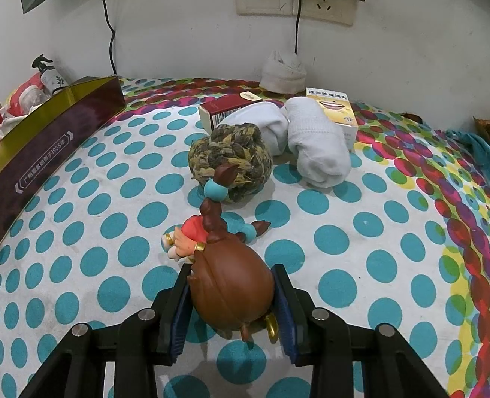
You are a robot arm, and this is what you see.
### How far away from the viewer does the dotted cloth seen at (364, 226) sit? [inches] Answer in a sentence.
Seen from the camera, the dotted cloth seen at (364, 226) lies at a depth of 5.8 in.

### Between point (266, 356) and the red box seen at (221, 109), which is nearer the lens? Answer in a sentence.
For the red box seen at (221, 109) versus point (266, 356), closer to the camera is point (266, 356).

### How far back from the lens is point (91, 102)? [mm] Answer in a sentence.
The camera sees point (91, 102) at a depth of 236 mm.

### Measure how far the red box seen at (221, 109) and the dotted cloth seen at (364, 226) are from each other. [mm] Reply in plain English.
Straight-line distance, the red box seen at (221, 109) to the dotted cloth seen at (364, 226): 164 mm.

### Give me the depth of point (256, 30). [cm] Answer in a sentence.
Point (256, 30) lies at roughly 28.3 cm from the camera.

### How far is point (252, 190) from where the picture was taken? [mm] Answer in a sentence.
The distance from the camera to point (252, 190) is 146 mm.

